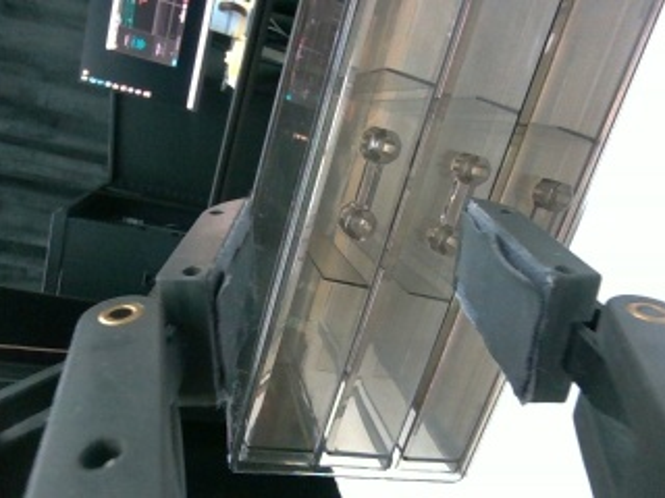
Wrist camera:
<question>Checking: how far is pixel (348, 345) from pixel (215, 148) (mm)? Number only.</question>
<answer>1369</answer>
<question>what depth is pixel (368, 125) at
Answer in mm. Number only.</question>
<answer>145</answer>
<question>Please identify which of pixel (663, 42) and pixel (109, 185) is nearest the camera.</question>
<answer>pixel (663, 42)</answer>
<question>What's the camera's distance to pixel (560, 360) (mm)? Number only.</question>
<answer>82</answer>
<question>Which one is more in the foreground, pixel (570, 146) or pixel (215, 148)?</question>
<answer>pixel (570, 146)</answer>
